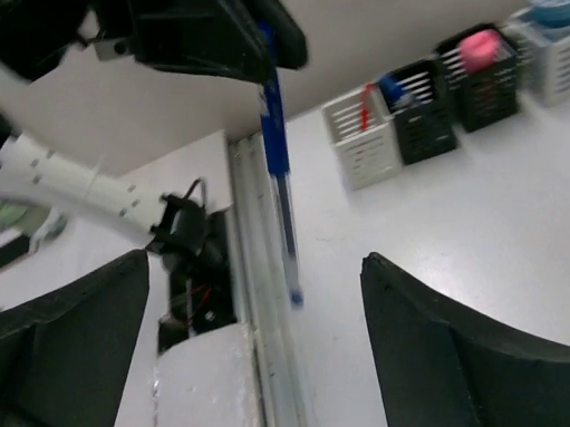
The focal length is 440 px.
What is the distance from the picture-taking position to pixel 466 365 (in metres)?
0.071

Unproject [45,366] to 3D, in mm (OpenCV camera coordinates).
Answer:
(-46, 29, 82)

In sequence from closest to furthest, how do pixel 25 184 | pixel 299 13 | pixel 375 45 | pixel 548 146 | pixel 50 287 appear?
1. pixel 25 184
2. pixel 548 146
3. pixel 299 13
4. pixel 375 45
5. pixel 50 287

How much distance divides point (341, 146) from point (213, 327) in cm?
30.2

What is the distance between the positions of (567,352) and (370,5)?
0.718m

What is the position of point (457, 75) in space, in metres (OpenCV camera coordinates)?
(0.220, -0.176, 0.557)

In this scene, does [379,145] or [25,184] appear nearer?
[25,184]

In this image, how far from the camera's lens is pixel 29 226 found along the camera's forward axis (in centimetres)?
81.9

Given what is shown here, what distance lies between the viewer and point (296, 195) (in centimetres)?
68.6

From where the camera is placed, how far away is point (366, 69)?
77.9 cm

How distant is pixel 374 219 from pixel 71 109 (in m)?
0.553

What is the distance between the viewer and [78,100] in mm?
742

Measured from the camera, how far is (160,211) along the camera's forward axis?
21.54 inches

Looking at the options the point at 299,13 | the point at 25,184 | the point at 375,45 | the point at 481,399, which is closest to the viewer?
the point at 481,399

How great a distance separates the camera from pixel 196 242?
57.1 centimetres

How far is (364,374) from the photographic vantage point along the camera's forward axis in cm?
50.5

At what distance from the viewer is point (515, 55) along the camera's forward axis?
0.529 metres

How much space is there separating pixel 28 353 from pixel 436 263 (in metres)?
0.519

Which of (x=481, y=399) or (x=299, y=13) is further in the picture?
(x=299, y=13)

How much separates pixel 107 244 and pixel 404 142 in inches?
21.65

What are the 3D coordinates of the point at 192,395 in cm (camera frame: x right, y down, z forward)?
(-12.1, 23.6, 56.8)

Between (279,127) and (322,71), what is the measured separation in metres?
0.616

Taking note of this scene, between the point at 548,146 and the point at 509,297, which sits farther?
the point at 548,146
